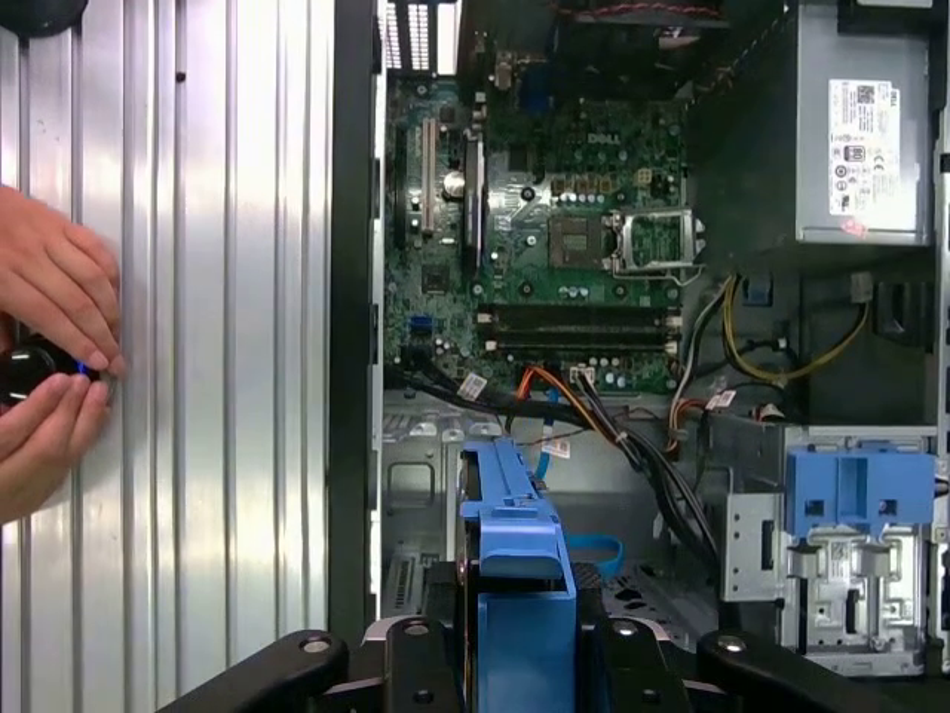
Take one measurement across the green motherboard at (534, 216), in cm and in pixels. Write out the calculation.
Actual size ~ 19.9 cm
Endpoints: (527, 363), (539, 113)
Apparent size = sqrt((539 - 527)**2 + (363 - 113)**2) = 250 px
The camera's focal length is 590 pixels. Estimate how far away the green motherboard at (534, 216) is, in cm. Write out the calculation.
Distance from the camera = focal length * actual size / apparent size = 590 * 19.9 / 250 = 47.0 cm
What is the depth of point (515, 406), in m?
0.40
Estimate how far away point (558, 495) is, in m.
0.49
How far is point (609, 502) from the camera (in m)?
0.49
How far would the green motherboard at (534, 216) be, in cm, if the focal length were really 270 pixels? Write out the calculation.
Distance from the camera = focal length * actual size / apparent size = 270 * 19.9 / 250 = 21.5 cm
